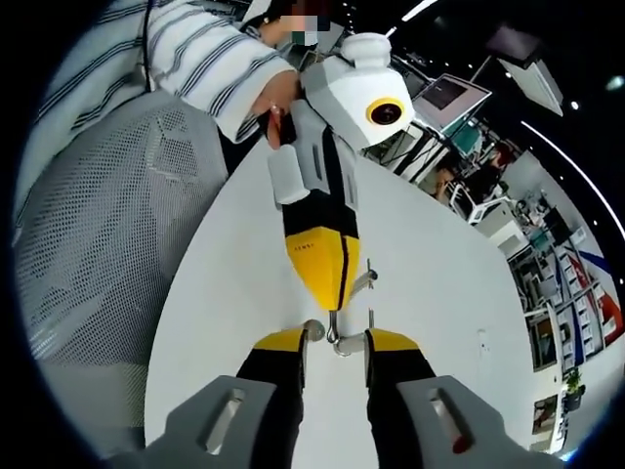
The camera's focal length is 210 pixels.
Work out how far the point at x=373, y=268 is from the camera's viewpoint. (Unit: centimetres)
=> Its depth is about 31.3 cm.
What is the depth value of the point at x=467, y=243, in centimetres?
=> Its depth is about 56.0 cm.
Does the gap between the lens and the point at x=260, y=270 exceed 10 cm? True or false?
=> true
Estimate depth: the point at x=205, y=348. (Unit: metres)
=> I'd estimate 0.157 m.
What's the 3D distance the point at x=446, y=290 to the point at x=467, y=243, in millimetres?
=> That's roughly 299 mm.
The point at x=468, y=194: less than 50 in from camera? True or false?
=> false
